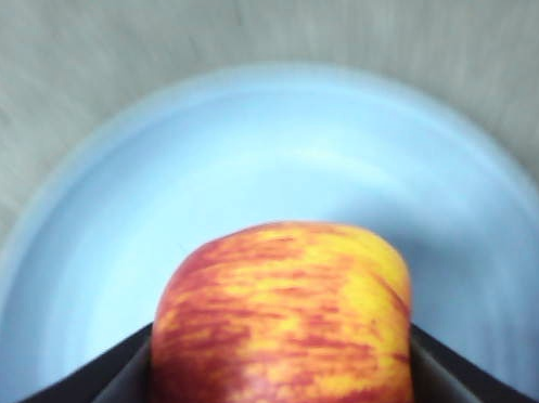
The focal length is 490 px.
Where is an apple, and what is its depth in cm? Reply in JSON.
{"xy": [281, 348], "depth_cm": 9.1}
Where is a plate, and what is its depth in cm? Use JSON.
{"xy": [233, 150], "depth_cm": 20.1}
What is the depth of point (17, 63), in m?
0.24
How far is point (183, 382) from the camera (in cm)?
9.5
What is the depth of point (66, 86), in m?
0.23
